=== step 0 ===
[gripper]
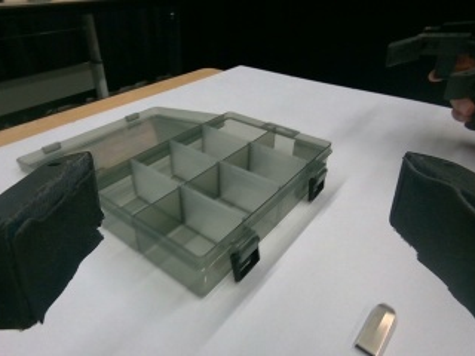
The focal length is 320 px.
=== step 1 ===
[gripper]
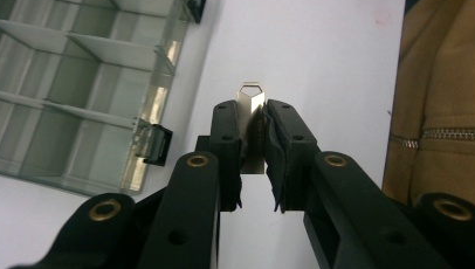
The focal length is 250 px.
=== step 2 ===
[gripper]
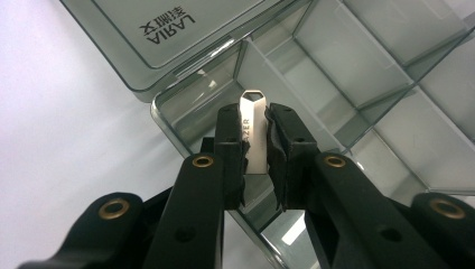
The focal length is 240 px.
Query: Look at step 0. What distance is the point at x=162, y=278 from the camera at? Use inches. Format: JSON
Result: {"answer_in": 8.9}
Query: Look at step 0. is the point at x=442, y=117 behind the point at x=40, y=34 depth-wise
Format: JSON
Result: {"answer": false}
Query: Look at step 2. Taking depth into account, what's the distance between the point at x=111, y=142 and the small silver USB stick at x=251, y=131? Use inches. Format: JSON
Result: {"answer_in": 3.1}
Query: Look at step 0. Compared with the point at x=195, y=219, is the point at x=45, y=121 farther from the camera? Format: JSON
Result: {"answer": true}
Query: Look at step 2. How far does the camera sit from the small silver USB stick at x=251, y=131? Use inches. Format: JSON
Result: {"answer_in": 3.8}
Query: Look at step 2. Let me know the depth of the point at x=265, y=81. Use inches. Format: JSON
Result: {"answer_in": 4.4}
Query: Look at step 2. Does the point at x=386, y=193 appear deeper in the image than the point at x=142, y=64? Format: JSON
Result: {"answer": true}
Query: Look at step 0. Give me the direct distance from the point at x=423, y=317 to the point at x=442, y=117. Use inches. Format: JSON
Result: {"answer_in": 14.9}
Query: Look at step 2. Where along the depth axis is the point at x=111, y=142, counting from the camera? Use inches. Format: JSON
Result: {"answer_in": 5.0}
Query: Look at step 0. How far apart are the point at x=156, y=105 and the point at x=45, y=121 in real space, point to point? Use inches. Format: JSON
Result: {"answer_in": 6.9}
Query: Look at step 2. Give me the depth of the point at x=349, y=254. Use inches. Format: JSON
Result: {"answer_in": 2.0}
